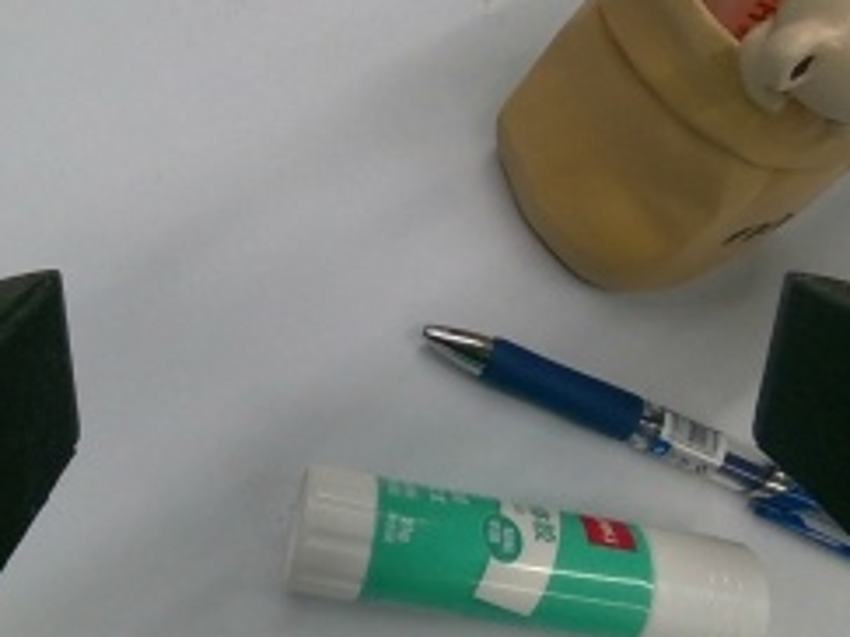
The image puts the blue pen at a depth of 178 millimeters.
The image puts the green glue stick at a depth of 148 millimeters.
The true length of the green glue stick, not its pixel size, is 96 millimeters.
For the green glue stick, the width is 21 millimeters.
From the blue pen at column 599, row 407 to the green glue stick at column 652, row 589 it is 43 millimeters.
